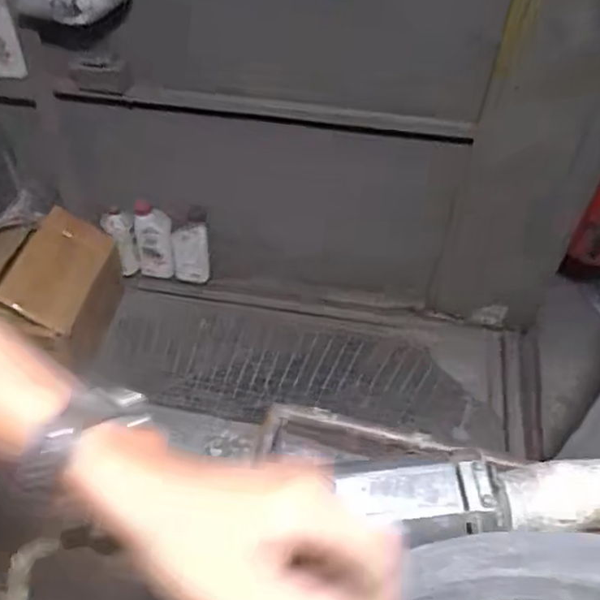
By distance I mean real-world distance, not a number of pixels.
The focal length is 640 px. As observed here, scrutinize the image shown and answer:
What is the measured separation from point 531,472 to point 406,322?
1172mm

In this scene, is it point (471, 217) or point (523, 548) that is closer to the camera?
point (523, 548)

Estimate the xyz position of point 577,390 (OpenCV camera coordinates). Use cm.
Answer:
(70.0, 23.0, 164.8)

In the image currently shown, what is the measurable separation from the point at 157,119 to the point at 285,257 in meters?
0.504

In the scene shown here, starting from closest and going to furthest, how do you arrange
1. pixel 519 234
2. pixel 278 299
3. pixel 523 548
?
pixel 523 548 < pixel 519 234 < pixel 278 299

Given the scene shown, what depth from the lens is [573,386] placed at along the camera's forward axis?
1.652 m

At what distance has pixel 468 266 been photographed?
169.3cm

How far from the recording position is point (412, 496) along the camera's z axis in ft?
1.824

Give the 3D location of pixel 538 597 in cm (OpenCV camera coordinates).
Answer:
(14.1, 17.7, 38.4)

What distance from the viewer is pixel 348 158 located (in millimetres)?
1525

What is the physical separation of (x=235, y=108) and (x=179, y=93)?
0.416 feet

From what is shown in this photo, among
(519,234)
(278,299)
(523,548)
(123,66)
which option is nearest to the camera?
(523,548)

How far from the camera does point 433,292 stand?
1.740m

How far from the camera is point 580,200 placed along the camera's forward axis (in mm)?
1540

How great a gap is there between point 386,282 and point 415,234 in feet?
0.528

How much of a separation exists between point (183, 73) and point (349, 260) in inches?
25.23

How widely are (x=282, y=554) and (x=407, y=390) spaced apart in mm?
1522

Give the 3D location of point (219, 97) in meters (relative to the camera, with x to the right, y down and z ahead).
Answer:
(-0.182, -0.449, 1.427)

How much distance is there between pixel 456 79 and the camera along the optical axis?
5.200 feet

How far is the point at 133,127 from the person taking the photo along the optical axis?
1.540m

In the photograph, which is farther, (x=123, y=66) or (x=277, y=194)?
(x=277, y=194)

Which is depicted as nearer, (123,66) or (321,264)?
(123,66)

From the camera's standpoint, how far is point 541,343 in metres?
1.687
